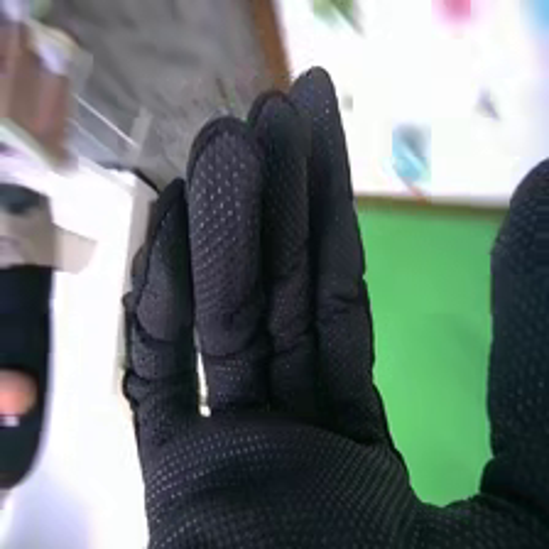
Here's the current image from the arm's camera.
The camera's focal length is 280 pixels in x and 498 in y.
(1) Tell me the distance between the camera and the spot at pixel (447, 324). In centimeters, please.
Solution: 113.0
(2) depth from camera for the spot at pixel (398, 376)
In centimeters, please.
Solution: 116.0
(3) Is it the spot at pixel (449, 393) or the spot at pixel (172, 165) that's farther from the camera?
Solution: spot at pixel (172, 165)
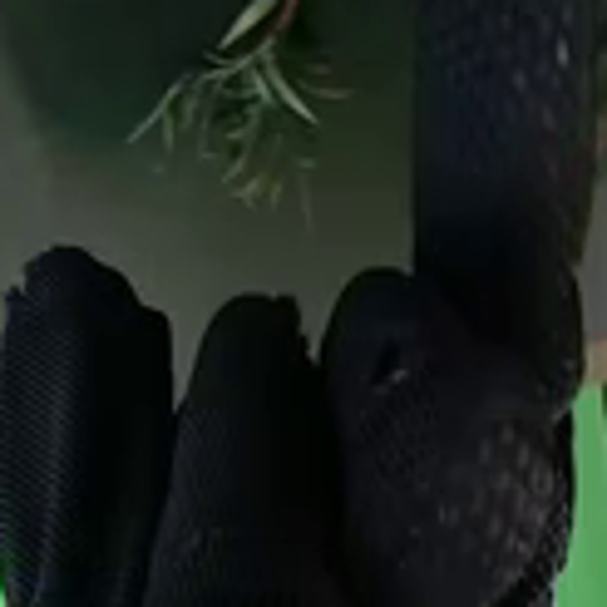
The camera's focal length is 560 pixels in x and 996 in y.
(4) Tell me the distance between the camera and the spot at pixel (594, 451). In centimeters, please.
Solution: 138.9
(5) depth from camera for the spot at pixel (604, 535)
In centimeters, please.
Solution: 134.9
